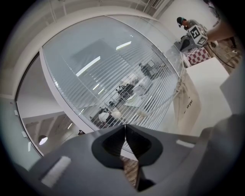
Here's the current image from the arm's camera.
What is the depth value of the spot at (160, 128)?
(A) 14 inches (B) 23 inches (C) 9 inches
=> A
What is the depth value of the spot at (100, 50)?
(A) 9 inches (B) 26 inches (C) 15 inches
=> C
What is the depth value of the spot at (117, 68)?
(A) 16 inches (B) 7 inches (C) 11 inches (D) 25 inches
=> A
